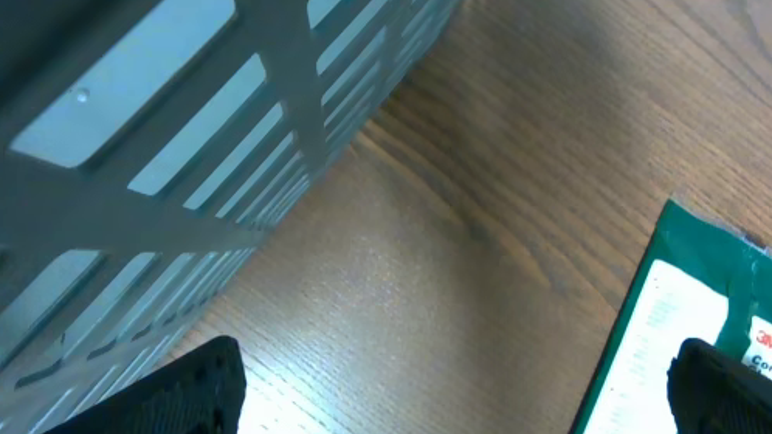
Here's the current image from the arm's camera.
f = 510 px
Q1. Hooking the green pack @ x=716, y=293 and towing it rightward across the picture would take it which way, away from the centre or toward the centre?
A) toward the centre
B) away from the centre
A1. B) away from the centre

Q2. If the camera swivels sideways, in which direction, right or left, does the grey basket @ x=86, y=197 get centred before it is lost?
A) right
B) left
A2. B) left

Q3. Seen from the wrist camera, if a straight sideways move brings the gripper against the green pack @ x=716, y=293, which side of the green pack @ x=716, y=293, right or left, stays untouched?
A) right
B) left
A3. A) right

